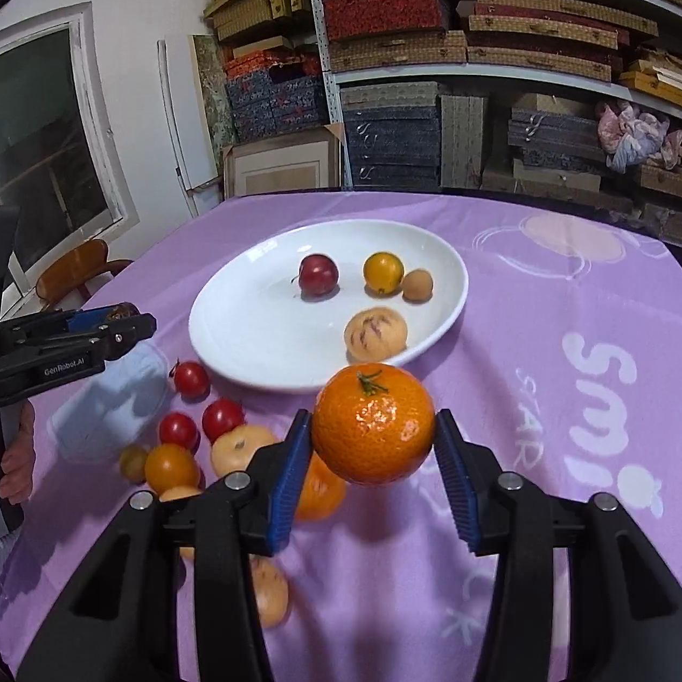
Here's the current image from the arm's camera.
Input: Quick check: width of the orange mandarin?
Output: 4.3 cm
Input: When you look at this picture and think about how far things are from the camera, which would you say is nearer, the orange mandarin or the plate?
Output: the orange mandarin
